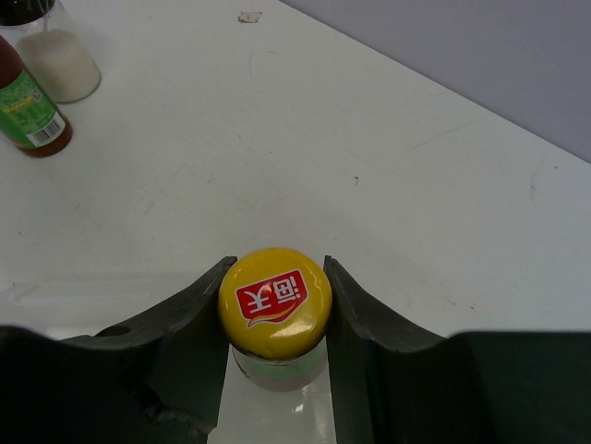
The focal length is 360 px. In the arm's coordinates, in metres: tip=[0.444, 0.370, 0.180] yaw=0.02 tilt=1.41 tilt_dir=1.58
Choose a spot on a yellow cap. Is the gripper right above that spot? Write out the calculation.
Yellow cap: pixel (275, 295)
Spot straight below the gripper: (282, 345)
Gap right in the picture ≈ -0.001 m
Gap up in the picture ≈ -0.027 m, after correcting for the viewing angle (in raw pixels, the point is above the landing spot)
Picture right, in the arm's axes = (cos(yaw), sin(yaw)) = (cos(0.02), sin(0.02)) = (1.000, 0.020)
Picture up, in the arm's axes = (-sin(yaw), cos(yaw)) = (-0.020, 1.000)
Move = gap right · picture right + gap up · picture up = -0.001 · (1.000, 0.020) + (-0.027) · (-0.020, 1.000) = (0.000, -0.027) m
New position = tip + move = (0.444, 0.370) + (0.000, -0.027) = (0.444, 0.343) m
Distance to move = √(0.000² + (-0.027)²) = 0.027 m
Lined up (within 0.02 m)? 0.027 ≥ 0.02, so no
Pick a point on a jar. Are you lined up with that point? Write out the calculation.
Jar: pixel (38, 27)
Spot straight below the gripper: (282, 345)
Gap right in the picture ≈ -0.218 m
Gap up in the picture ≈ 0.245 m
Picture right, in the arm's axes = (cos(yaw), sin(yaw)) = (cos(0.02), sin(0.02)) = (1.000, 0.020)
Picture up, in the arm's axes = (-sin(yaw), cos(yaw)) = (-0.020, 1.000)
Move = gap right · picture right + gap up · picture up = -0.218 · (1.000, 0.020) + 0.245 · (-0.020, 1.000) = (-0.223, 0.241) m
New position = tip + move = (0.444, 0.370) + (-0.223, 0.241) = (0.221, 0.611) m
Distance to move = √((-0.223)² + 0.241²) = 0.328 m
Lined up (within 0.02 m)? 0.328 ≥ 0.02, so no
